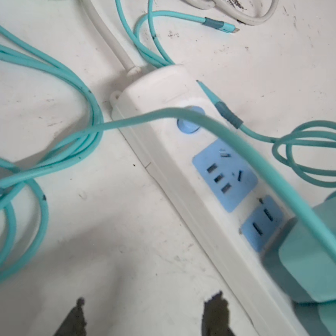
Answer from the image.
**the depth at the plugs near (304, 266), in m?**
0.118 metres.

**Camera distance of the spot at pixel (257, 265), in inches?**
5.3 inches.

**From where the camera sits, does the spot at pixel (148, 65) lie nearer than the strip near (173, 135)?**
No.

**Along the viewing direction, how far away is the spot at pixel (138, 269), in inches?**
5.3 inches.

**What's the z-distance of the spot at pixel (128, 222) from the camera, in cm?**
14.2 centimetres.

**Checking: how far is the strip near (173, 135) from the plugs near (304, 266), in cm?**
8.3 centimetres.

